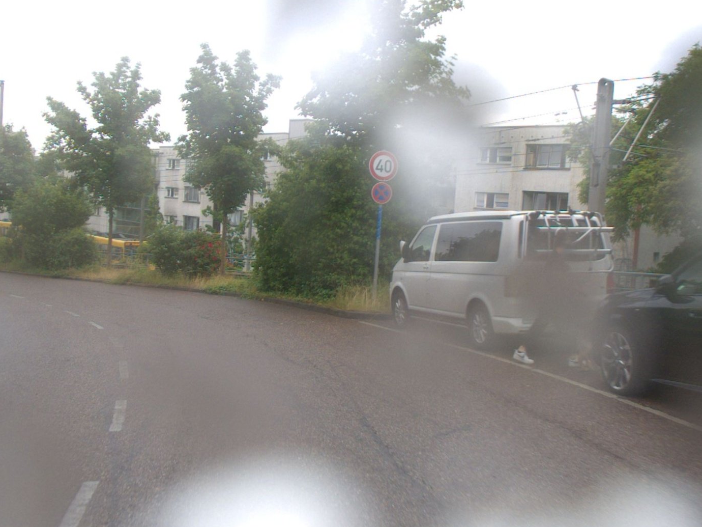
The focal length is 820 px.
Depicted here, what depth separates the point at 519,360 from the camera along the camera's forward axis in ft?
35.2

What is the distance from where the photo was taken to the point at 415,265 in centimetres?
1428

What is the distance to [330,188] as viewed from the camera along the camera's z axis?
18887 millimetres

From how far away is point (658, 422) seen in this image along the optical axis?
729cm

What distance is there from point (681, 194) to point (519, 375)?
21.6m

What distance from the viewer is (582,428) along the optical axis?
7.12 m

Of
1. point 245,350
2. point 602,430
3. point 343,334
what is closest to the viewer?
point 602,430

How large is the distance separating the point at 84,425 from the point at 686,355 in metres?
5.52

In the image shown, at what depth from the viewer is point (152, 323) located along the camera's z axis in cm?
1669

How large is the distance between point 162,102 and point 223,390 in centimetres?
2446

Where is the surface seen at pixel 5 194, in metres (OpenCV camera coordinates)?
(-16.74, -3.20, 39.98)

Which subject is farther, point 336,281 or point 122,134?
point 122,134

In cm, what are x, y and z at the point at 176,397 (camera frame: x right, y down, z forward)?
(-183, 134, 864)

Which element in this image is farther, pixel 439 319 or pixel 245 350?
pixel 439 319

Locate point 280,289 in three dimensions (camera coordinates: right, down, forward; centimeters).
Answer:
(-188, 67, 2202)

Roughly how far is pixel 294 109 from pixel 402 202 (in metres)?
3.01

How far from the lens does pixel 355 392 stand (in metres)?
8.95

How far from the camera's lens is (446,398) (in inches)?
336

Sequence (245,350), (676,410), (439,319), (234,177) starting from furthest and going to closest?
1. (234,177)
2. (439,319)
3. (245,350)
4. (676,410)

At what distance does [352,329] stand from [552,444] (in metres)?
8.59

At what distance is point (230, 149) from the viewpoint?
2451 cm

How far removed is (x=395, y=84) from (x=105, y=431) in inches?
532

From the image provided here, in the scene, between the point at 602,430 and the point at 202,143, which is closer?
the point at 602,430
